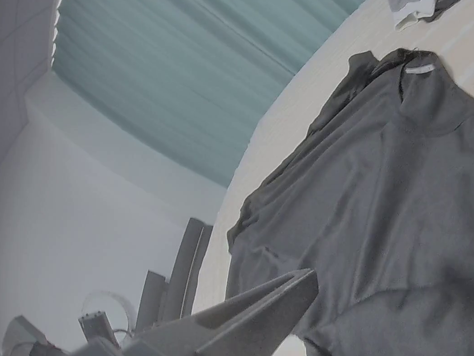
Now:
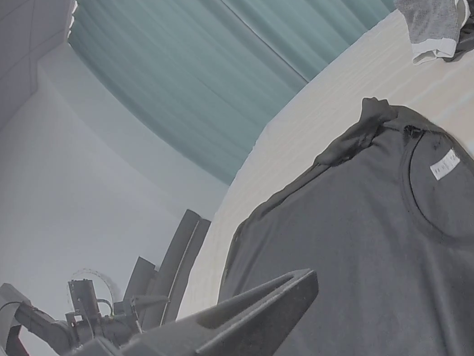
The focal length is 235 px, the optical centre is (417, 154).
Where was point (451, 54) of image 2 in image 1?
[431, 13]
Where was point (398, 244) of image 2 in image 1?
[393, 183]
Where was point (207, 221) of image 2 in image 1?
[210, 227]
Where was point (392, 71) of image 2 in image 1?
[377, 42]
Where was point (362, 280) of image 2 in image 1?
[361, 225]
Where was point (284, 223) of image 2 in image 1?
[283, 198]
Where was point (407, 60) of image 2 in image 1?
[390, 29]
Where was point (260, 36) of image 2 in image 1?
[244, 34]
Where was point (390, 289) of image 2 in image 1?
[388, 226]
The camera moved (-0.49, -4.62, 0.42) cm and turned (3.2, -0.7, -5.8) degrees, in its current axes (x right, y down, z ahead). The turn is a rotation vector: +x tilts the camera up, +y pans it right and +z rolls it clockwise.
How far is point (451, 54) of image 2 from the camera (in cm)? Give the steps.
Match in image 1: (431, 13)
Lens distortion: too large to triangulate
Depth ≈ 34.4 cm
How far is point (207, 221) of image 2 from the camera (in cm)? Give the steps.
Match in image 1: (210, 227)
Lens distortion: too large to triangulate
Depth ≈ 177.8 cm
